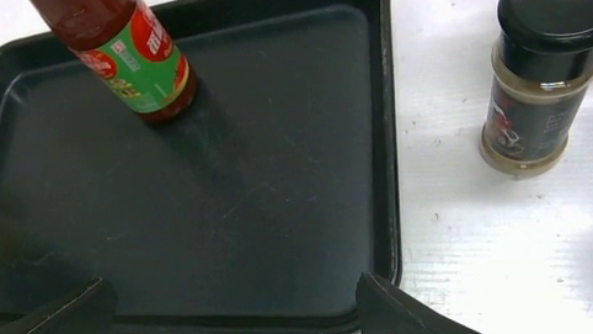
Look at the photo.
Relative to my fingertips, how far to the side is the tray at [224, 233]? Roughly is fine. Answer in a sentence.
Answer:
I need to move sideways to line up with the tray at [224, 233], and the move is 1 cm left.
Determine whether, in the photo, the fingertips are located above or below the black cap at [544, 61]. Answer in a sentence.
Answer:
The fingertips appear below the black cap at [544, 61] in the photo.
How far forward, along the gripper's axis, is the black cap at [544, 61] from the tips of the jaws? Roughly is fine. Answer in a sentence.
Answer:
In the pointing direction, the distance still to close between the jaws and the black cap at [544, 61] is 7 cm.
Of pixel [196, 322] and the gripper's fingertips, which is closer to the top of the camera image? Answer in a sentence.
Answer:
The gripper's fingertips are nearer the top of the camera image than pixel [196, 322].
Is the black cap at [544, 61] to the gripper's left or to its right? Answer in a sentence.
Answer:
The black cap at [544, 61] lies to the gripper's right.
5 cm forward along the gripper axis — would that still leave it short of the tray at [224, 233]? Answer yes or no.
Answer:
yes
